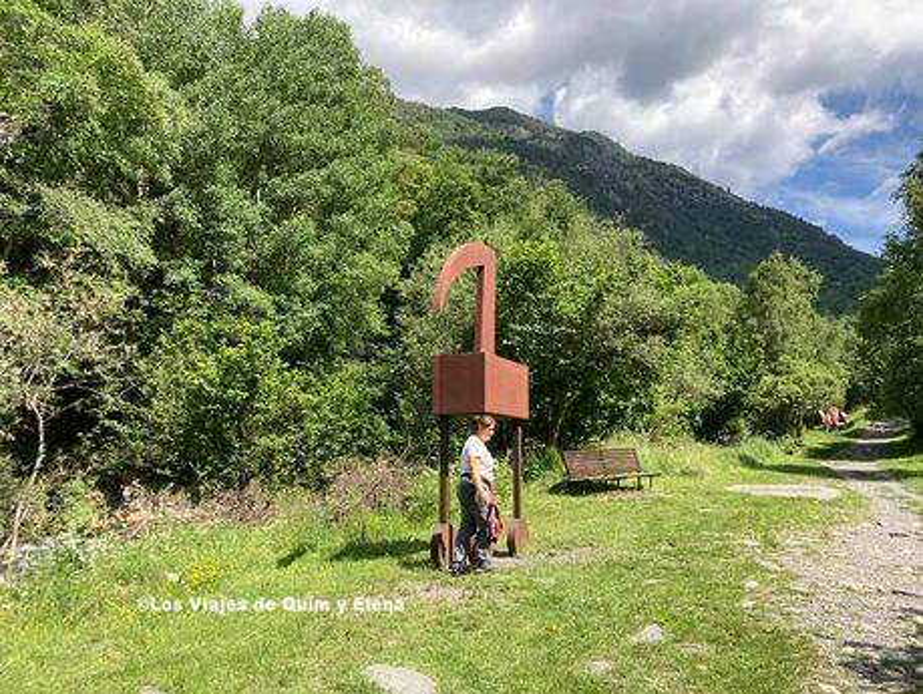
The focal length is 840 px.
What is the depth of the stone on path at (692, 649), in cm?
656.4
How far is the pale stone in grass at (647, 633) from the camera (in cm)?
691.0
